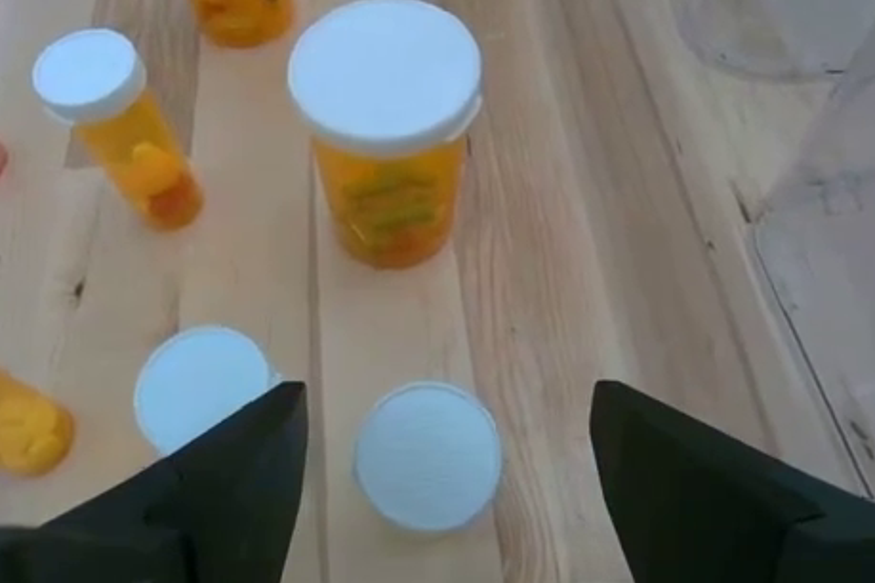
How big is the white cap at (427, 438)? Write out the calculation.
Physical size ≈ 2.6 cm
Edges: (427, 383), (427, 530)
Size in the image = 530 − 383 = 147 px
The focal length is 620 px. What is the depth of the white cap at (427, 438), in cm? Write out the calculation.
Distance = focal length × physical size ÷ size in the image = 620 × 2.6 ÷ 147 = 11.0 cm
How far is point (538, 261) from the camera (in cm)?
19.4
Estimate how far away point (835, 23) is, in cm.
23.1
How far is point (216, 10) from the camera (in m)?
0.230
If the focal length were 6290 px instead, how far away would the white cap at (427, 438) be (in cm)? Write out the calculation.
Distance = focal length × physical size ÷ size in the image = 6290 × 2.6 ÷ 147 = 111.3 cm
